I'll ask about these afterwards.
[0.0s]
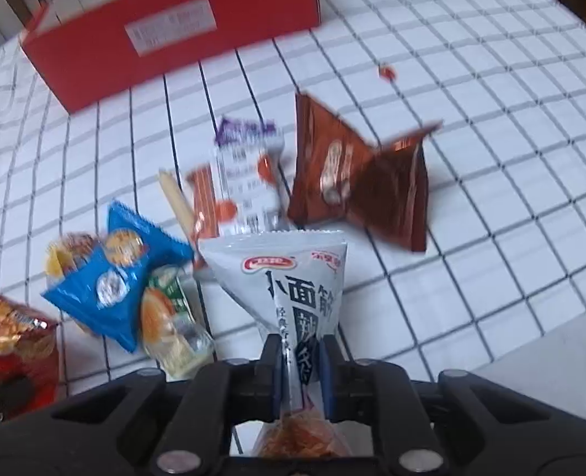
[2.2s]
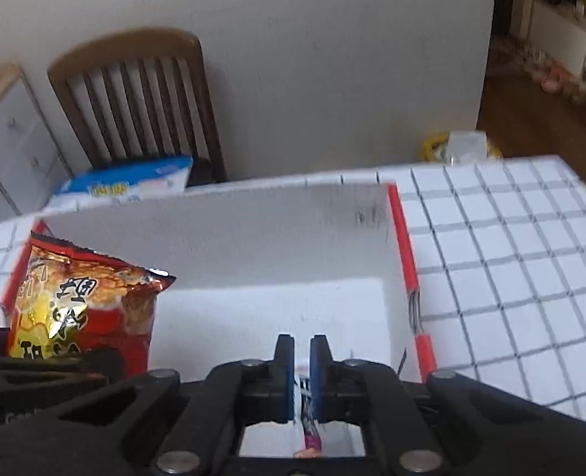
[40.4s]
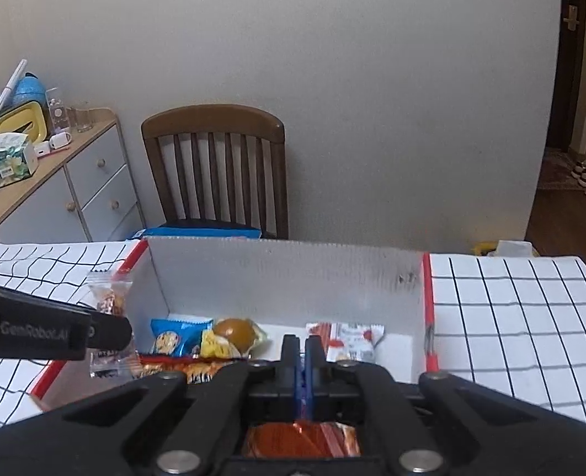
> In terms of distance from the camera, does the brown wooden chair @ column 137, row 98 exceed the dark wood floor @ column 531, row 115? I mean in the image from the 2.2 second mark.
No.
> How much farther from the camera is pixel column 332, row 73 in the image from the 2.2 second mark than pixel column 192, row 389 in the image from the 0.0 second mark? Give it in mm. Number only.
932
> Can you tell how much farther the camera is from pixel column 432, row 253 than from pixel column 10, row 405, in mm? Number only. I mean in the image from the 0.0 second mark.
69
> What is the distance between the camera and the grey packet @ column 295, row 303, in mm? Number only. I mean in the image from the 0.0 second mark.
130
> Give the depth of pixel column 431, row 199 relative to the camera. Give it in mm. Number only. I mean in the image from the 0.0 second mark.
262
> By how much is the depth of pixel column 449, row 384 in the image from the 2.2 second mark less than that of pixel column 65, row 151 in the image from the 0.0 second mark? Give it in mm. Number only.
267
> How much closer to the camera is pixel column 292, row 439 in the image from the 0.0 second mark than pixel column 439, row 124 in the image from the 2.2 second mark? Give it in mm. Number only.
1048
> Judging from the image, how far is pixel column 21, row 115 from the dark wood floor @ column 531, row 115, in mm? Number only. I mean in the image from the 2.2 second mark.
2145
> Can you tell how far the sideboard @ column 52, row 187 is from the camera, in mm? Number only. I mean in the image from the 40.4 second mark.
816
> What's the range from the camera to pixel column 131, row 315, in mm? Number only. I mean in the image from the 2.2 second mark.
180
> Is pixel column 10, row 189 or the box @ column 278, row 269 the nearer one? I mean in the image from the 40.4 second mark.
box @ column 278, row 269
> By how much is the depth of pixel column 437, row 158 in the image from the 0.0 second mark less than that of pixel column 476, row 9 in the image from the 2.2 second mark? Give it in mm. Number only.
611
